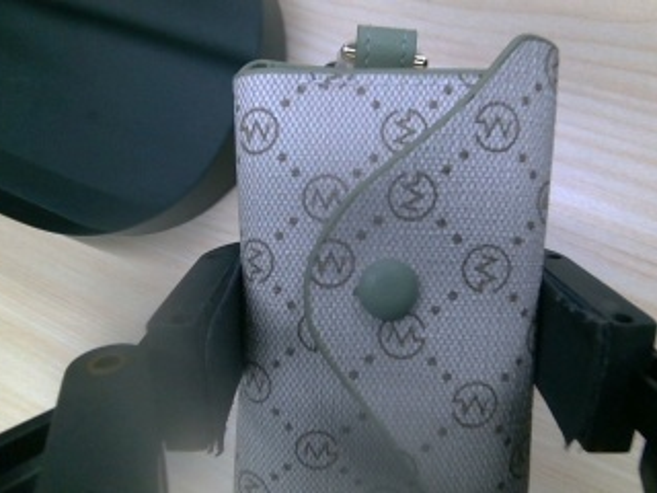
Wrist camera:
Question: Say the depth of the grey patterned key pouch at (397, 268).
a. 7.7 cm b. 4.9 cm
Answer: a.

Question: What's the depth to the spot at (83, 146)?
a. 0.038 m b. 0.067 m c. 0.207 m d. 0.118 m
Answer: c.

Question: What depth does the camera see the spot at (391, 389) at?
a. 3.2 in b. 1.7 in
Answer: a.

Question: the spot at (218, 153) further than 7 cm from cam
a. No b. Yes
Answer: b.

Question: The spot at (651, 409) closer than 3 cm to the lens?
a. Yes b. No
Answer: b.

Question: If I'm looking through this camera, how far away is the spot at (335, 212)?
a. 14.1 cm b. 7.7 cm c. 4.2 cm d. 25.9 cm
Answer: b.

